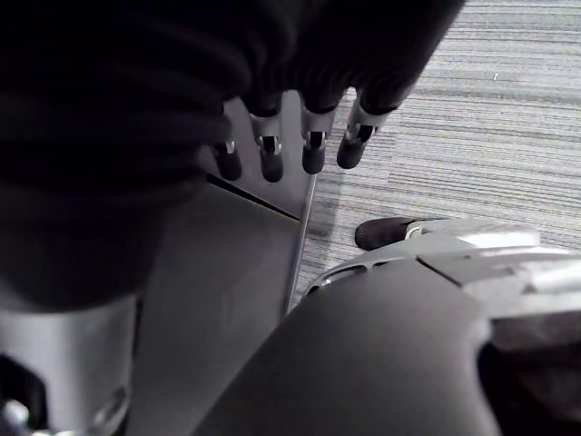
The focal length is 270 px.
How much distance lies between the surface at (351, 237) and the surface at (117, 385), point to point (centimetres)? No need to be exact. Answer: 58 centimetres
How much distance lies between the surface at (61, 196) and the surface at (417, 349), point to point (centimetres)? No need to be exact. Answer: 8 centimetres
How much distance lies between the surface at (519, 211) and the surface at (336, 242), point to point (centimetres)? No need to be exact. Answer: 36 centimetres
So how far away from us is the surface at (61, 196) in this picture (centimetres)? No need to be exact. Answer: 4 centimetres
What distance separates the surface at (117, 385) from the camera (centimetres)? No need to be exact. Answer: 7 centimetres
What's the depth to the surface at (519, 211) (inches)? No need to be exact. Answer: 21 inches
